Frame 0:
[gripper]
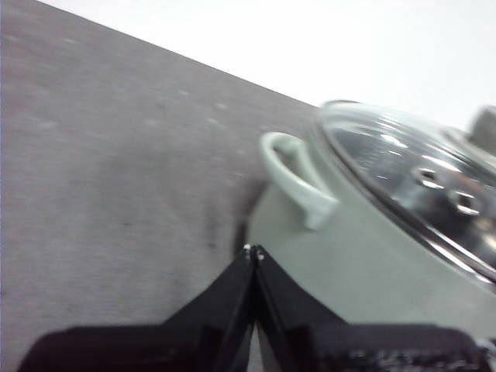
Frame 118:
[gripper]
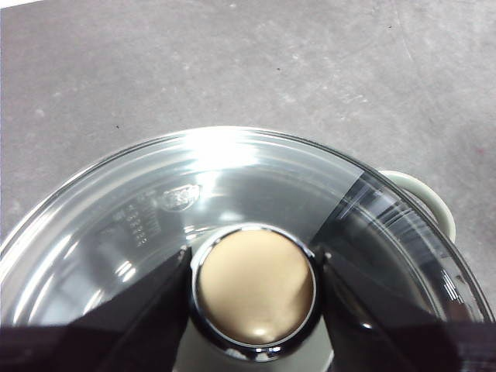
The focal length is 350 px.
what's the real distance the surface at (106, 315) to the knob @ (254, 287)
approx. 45 millimetres
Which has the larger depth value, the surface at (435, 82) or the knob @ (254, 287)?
the surface at (435, 82)
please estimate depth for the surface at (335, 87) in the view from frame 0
approx. 807 millimetres
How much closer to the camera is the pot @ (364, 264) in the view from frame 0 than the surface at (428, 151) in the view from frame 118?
223 millimetres
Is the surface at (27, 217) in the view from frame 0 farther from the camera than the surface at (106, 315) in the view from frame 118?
yes
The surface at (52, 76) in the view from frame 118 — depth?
approx. 426 millimetres
